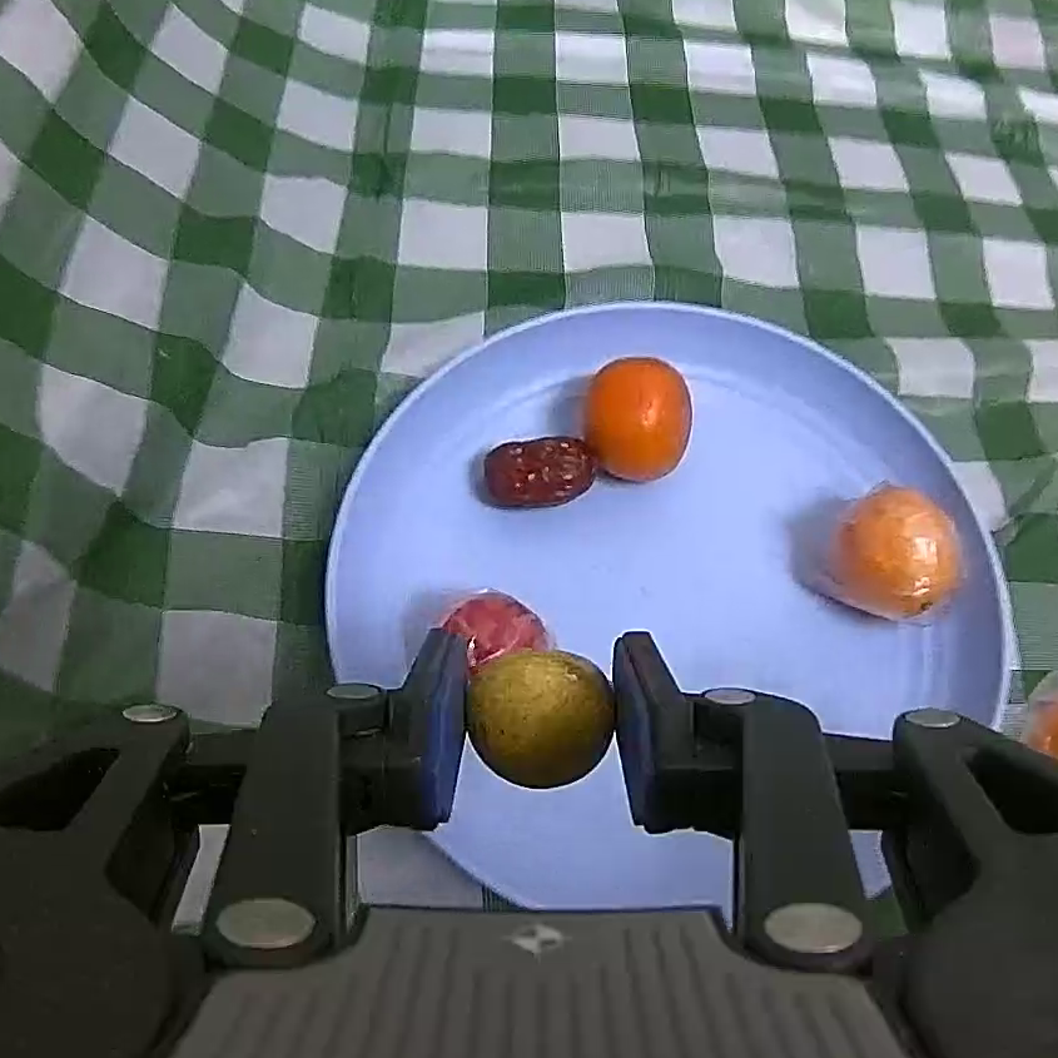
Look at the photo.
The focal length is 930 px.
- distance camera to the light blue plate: 27.7 centimetres.
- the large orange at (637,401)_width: 3.1 centimetres.
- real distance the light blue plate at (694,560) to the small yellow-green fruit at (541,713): 16.1 centimetres.
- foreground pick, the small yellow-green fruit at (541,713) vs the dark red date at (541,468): The small yellow-green fruit.
